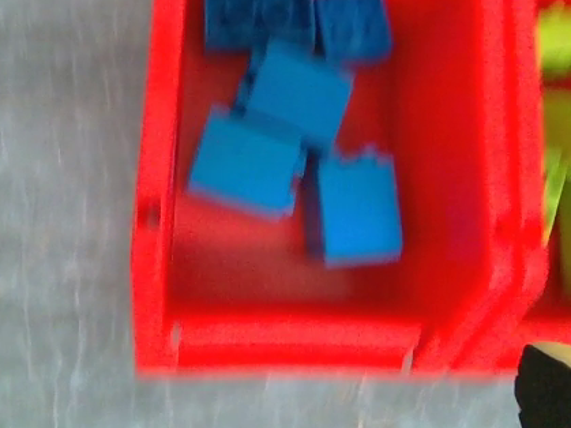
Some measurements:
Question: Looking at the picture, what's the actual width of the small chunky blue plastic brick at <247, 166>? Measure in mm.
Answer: 38 mm

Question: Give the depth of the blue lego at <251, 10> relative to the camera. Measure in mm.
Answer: 231 mm

